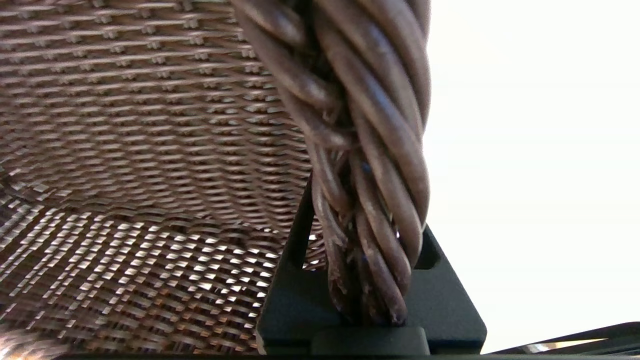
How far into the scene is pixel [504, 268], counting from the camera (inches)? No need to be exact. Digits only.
10

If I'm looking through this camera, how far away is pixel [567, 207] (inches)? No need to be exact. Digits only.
8

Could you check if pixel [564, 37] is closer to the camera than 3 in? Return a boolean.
False

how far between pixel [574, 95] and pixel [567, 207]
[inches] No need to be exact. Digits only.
3

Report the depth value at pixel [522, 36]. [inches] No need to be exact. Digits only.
6

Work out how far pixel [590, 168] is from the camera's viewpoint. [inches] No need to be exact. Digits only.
7

